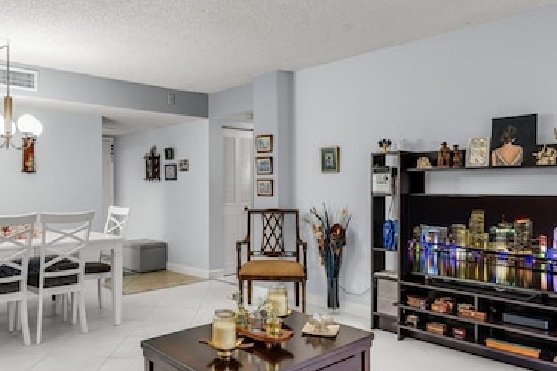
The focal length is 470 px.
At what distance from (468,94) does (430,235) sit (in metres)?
1.14

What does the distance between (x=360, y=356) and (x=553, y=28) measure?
8.80ft

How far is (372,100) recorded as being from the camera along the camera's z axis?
448 centimetres

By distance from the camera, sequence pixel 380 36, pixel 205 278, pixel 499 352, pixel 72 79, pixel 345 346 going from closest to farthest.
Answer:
pixel 345 346 < pixel 499 352 < pixel 380 36 < pixel 72 79 < pixel 205 278

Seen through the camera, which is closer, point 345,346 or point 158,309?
point 345,346

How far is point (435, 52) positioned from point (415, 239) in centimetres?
155

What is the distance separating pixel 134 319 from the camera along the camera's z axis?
413 centimetres

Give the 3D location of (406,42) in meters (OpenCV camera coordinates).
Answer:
(1.07, -1.24, 4.21)

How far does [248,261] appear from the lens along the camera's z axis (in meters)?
4.56

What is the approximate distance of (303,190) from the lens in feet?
16.5

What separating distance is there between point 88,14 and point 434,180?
300cm

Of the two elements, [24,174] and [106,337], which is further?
[24,174]

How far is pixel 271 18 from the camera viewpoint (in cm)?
351

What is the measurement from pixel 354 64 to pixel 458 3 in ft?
4.35

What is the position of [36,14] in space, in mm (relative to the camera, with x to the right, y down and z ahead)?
(-1731, -1228, 3143)

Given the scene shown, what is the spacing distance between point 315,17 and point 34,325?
11.3ft

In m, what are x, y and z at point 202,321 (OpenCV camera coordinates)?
(-0.69, 1.22, 4.18)

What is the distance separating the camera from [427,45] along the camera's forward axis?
412cm

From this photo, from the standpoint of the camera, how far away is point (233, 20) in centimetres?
349

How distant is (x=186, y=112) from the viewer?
5.89 metres

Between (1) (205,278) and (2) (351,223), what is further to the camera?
(1) (205,278)

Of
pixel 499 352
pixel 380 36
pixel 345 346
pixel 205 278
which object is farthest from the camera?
pixel 205 278

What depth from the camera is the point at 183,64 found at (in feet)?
15.2
